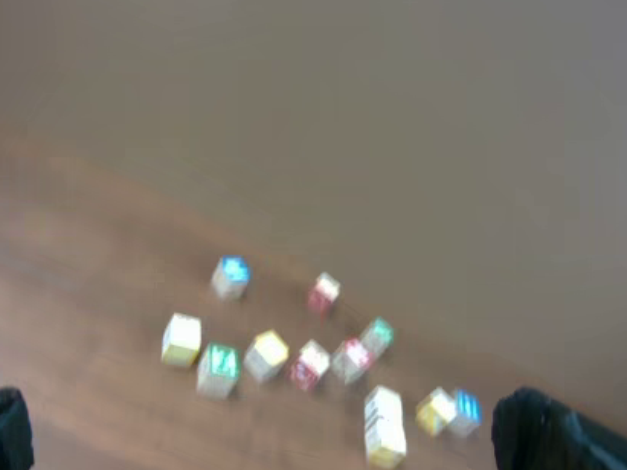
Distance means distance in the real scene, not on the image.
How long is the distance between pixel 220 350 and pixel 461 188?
0.386 m

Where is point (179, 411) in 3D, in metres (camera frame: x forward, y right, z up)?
(0.434, -0.121, -0.158)

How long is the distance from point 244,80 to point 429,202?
0.955ft

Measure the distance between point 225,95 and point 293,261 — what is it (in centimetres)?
25.5

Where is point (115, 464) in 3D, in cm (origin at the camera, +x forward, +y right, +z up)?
(36.8, -15.3, -17.7)

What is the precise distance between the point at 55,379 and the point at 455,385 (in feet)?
1.674

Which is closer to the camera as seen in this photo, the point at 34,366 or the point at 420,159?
the point at 34,366

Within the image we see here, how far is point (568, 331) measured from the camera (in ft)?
2.549

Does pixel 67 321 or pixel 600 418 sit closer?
pixel 67 321

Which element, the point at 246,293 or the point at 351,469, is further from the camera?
the point at 246,293

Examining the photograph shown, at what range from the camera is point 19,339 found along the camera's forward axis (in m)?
0.407

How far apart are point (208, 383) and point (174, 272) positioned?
0.166 meters

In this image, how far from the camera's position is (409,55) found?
0.592 m

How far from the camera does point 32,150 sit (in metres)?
0.625

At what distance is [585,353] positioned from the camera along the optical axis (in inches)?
31.31

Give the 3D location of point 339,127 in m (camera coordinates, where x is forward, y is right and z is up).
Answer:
(0.636, 0.031, 0.137)

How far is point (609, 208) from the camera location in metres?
0.679

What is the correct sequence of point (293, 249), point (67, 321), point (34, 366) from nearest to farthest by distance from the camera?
point (34, 366) → point (67, 321) → point (293, 249)

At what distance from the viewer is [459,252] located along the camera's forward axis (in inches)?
28.27

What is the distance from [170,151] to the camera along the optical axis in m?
0.659

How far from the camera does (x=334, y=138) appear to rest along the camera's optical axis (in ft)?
2.109

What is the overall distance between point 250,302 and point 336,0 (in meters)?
0.366

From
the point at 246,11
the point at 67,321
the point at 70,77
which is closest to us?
the point at 67,321
